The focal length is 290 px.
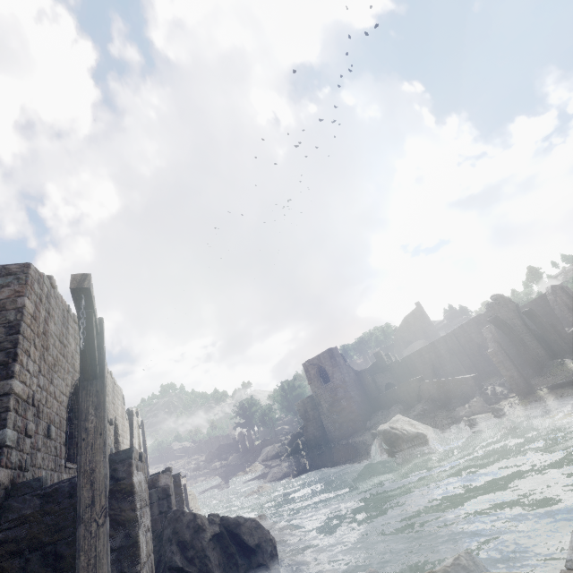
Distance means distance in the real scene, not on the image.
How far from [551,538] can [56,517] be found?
12782 millimetres

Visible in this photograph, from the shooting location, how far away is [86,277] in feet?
10.7

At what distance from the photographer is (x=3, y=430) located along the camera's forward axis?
591 centimetres

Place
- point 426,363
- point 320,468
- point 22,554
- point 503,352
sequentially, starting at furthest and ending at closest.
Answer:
point 426,363, point 320,468, point 503,352, point 22,554

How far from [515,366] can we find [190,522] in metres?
25.9

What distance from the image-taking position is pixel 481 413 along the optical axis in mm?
22688

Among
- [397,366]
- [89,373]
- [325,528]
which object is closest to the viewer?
[89,373]

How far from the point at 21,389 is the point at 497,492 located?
18.5 meters

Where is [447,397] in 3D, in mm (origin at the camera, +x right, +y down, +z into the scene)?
(16258, 11186, 28984)

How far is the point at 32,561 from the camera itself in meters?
5.27

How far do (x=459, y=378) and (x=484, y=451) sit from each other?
34.4 ft

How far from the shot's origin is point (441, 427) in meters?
25.3

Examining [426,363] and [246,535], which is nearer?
[246,535]

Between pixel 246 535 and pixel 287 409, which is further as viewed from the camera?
pixel 287 409

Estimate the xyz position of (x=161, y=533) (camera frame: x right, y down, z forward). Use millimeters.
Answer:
(-4342, 8576, 9961)

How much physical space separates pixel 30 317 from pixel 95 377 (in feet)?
18.8

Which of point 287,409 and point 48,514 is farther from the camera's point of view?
point 287,409

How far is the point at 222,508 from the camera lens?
27609 millimetres

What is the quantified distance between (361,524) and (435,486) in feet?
18.7

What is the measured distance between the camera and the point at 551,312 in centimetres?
3656

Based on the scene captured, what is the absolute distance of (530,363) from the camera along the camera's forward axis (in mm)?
24969

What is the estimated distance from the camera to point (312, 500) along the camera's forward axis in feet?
73.0

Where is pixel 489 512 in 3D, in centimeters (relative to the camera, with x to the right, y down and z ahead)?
(808, 901, 1142)
